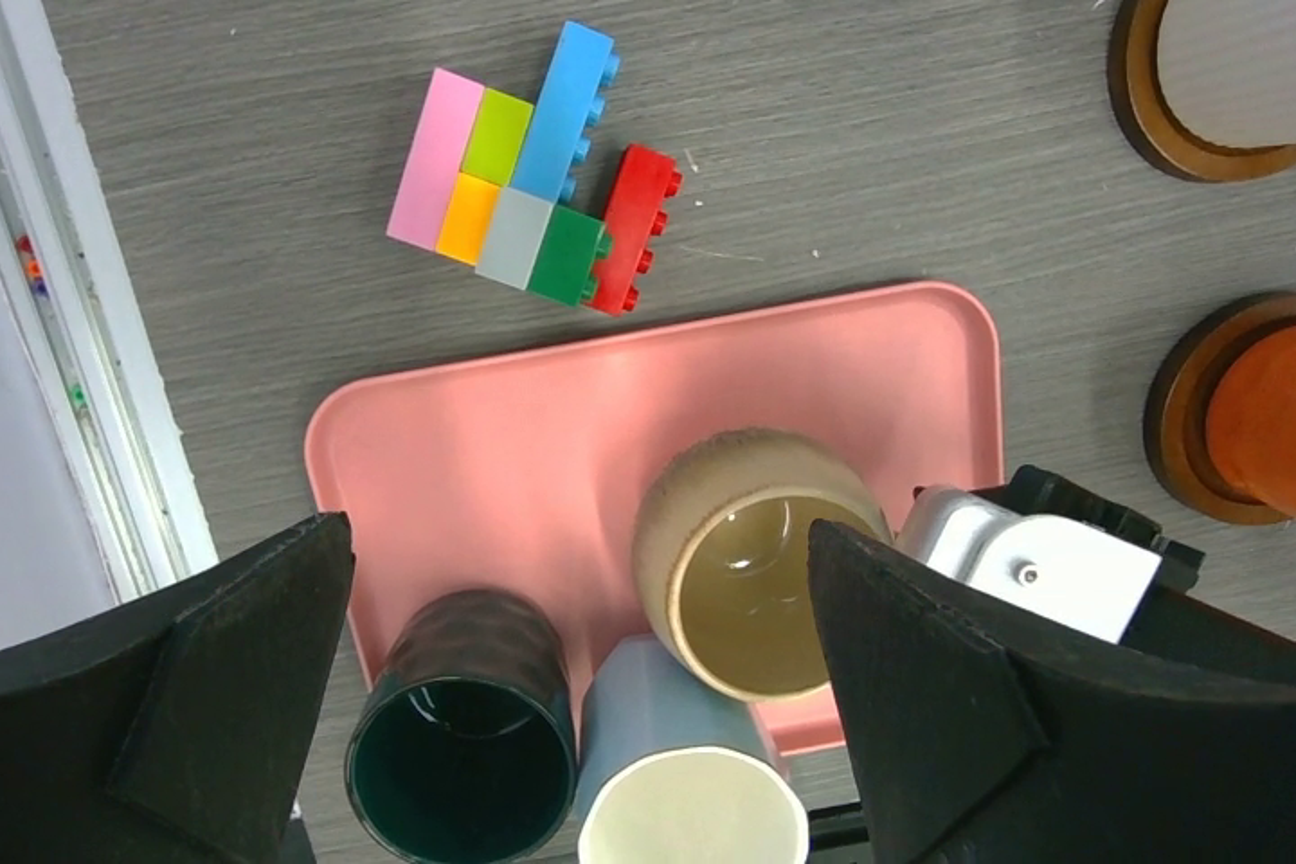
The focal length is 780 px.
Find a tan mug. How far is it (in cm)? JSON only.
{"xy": [735, 503], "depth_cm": 27.1}
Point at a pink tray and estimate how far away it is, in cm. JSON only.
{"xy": [486, 459], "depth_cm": 35.3}
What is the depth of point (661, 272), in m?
0.34
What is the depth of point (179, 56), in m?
0.31
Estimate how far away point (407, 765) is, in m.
0.34
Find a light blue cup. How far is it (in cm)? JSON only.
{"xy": [683, 796], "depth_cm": 27.2}
